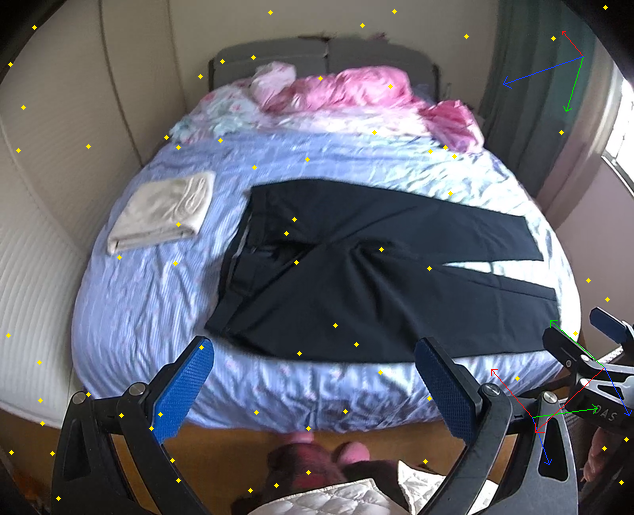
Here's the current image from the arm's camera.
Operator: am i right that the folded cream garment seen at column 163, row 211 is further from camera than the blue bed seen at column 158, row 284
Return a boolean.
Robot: true
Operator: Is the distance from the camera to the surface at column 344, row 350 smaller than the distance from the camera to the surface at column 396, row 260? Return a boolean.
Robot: true
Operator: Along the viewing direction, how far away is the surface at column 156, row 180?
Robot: about 0.687 metres
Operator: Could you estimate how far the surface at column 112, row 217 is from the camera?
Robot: about 0.629 metres
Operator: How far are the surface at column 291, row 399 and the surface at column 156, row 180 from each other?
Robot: about 0.803 metres
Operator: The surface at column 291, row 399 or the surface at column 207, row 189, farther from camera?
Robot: the surface at column 207, row 189
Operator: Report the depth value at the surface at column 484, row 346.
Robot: about 0.414 metres
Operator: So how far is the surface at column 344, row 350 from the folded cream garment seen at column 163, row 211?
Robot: about 0.564 metres
